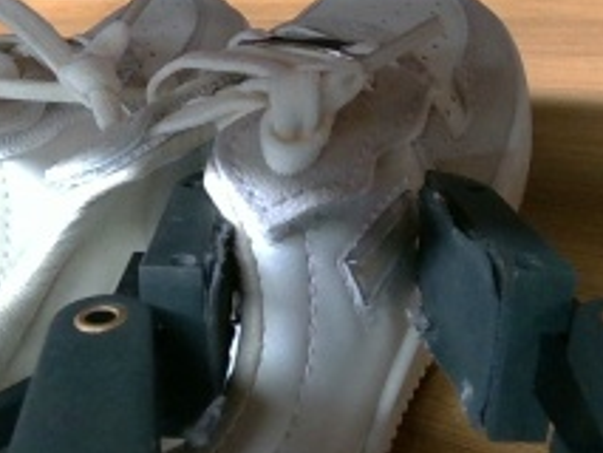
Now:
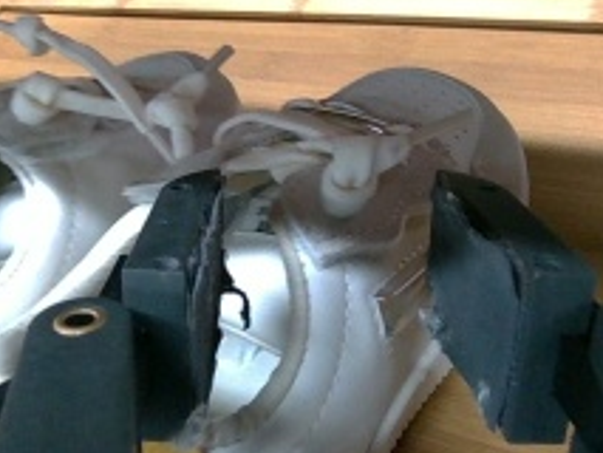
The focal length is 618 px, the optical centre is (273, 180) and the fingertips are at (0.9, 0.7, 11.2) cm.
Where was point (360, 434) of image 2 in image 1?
[357, 426]
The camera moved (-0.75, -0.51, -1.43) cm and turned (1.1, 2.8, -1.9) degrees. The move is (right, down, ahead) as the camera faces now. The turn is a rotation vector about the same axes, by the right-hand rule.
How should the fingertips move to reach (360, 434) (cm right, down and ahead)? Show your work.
Same point in image 1: (357, 426)
Lens distortion: small
With the camera's turn undone = (357, 426) rotated by (-1.1, -2.8, 1.9) degrees = (319, 441)
Disparity in x = 319 - 360 = -41 px
Pixels from centre = 319 - 273 = 46 px
Depth = (focal length * move right - pixels from centre * move ahead) / disparity = (618 * (-0.75) - 46 * (-1.43)) / (-41) = (-463.5 - (-65.78)) / (-41) = -397.72 / (-41) = 9.7 cm
Right of the camera = (x - centre x) * depth / focal length = (360 - 273) * 9.7 / 618 = 1.4 cm
Down from the camera = (y - centre y) * depth / focal length = (434 - 180) * 9.7 / 618 = 4.0 cm
Offset = (right, down, depth) - fingertips = (1.4, 4.0, 9.7) - (0.9, 0.7, 11.2) = (0.5, 3.3, -1.5) cm
Would closing now pinch that exact spot? no
